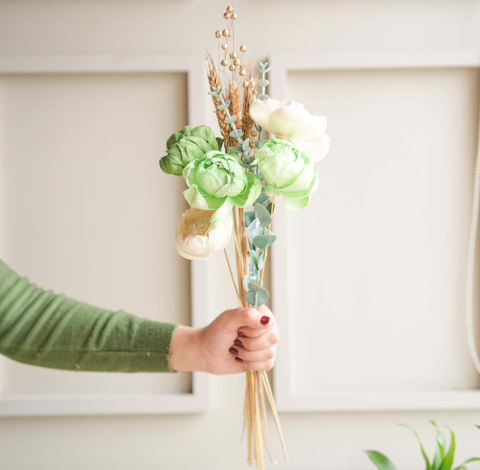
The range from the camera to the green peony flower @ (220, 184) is 77 centimeters.
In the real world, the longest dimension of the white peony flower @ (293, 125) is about 10 centimeters.
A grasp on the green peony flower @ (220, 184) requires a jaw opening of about 9 centimeters.
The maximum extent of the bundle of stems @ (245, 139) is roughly 58 centimeters.
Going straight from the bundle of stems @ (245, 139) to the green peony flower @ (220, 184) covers 10 centimeters.
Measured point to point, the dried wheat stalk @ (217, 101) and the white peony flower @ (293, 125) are 10 centimeters apart.
